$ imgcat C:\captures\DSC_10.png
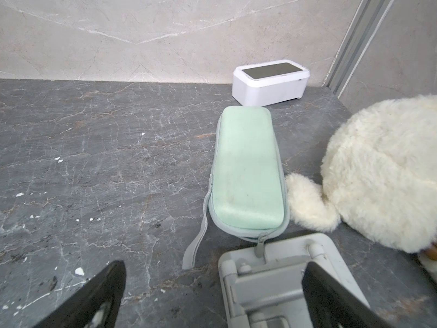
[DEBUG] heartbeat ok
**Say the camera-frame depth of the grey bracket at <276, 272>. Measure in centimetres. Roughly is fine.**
14 cm

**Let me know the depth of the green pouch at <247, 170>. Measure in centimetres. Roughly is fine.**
19 cm

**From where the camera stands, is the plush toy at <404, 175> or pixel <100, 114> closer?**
the plush toy at <404, 175>

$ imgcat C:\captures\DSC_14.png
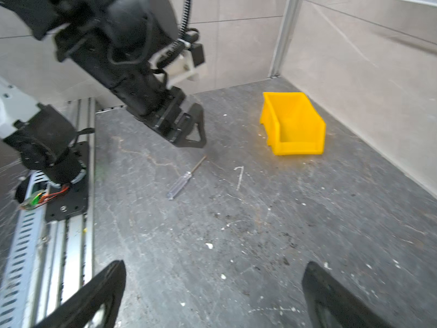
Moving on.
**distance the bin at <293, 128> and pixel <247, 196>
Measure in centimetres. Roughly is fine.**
27 cm

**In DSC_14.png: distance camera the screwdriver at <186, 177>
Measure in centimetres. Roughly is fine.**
42 cm

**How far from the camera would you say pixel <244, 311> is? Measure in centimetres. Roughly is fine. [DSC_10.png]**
13 cm

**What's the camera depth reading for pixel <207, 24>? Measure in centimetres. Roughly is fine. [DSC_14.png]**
59 cm

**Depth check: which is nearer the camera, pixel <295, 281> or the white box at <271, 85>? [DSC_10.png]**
pixel <295, 281>

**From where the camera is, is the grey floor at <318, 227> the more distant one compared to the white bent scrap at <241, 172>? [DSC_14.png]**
no

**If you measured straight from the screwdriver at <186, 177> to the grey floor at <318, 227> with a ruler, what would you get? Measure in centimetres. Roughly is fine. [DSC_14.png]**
29 cm

